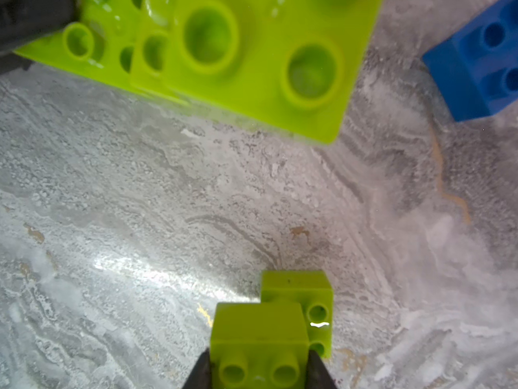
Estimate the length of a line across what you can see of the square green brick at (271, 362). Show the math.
Real span ~ 3.1 cm
Edge pixels: (211, 363), (306, 362)
Span in pixels = sqrt((306 - 211)**2 + (363 - 362)**2) = 95 px
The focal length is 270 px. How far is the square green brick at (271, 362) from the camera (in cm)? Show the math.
Distance = focal length * real span / span in pixels = 270 * 3.1 / 95 = 8.8 cm
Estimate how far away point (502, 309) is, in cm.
13.3
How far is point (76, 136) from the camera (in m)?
0.124
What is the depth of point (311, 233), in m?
0.129
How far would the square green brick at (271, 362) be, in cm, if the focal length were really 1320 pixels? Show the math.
Distance = focal length * real span / span in pixels = 1320 * 3.1 / 95 = 43.1 cm
